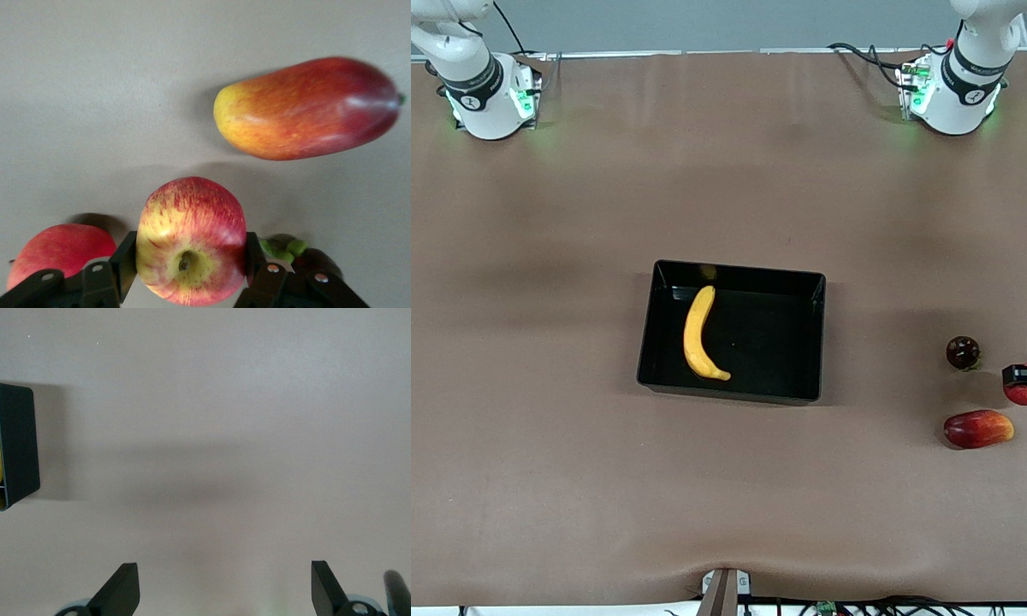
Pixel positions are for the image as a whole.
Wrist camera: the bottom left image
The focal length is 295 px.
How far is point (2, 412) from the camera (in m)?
0.505
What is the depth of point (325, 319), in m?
0.568
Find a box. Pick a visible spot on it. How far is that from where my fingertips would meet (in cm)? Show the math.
Where the fingertips would meet: pixel (225, 566), depth ≈ 16.4 cm
Box: pixel (15, 447), depth ≈ 54.8 cm
Ahead = object depth − fingertip depth = 54.8 − 16.4 = 38.4 cm
Right of the fingertips ≈ -42.1 cm
Down from the fingertips ≈ -8.3 cm
Distance = √(ahead² + right² + down²) = √(38.4² + (-42.1)² + (-8.3)²) = 57.6 cm
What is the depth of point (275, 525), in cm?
65.8
